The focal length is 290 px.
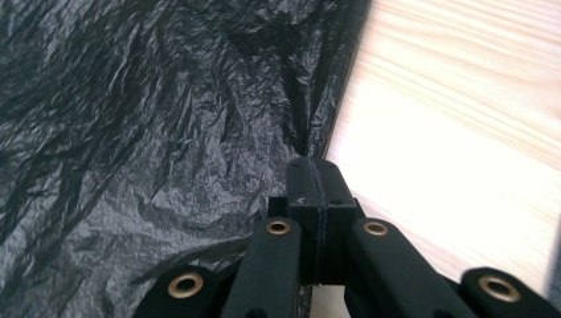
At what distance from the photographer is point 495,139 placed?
14.4 centimetres

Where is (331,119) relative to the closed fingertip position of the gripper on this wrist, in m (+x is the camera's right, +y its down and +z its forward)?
(0.017, -0.026, 0.033)

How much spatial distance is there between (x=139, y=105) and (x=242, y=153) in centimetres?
7.5

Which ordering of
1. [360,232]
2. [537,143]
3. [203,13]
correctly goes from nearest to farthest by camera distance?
[360,232]
[537,143]
[203,13]

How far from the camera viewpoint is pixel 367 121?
0.514ft

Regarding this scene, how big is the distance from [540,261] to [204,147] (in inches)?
6.52

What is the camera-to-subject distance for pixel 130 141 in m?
0.163

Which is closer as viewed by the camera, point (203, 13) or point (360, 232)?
point (360, 232)

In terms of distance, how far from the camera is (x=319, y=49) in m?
0.169

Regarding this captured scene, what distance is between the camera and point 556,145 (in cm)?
13.9

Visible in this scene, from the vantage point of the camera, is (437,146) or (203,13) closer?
(437,146)

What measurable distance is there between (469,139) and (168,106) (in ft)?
0.539

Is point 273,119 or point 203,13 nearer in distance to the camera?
point 273,119

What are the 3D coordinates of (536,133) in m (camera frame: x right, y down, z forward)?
(0.127, -0.013, 0.142)

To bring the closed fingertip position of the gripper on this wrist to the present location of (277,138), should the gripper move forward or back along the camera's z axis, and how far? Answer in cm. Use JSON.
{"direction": "forward", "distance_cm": 3.6}

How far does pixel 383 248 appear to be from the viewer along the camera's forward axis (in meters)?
0.063

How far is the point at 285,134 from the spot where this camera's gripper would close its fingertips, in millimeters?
41

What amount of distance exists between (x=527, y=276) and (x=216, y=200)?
0.143 m

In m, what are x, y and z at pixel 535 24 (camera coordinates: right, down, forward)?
(0.144, -0.076, 0.161)

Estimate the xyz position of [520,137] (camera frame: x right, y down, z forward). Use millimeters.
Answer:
(120, -11, 142)

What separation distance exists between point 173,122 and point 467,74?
165 mm

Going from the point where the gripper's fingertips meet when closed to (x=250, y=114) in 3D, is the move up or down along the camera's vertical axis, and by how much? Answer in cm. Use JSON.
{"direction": "up", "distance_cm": 3.1}

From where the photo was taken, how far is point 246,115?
158 mm

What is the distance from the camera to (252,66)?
0.170m

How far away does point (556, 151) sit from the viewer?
138 mm

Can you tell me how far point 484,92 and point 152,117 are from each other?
0.603 feet

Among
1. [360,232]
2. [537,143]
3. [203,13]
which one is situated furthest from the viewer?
[203,13]
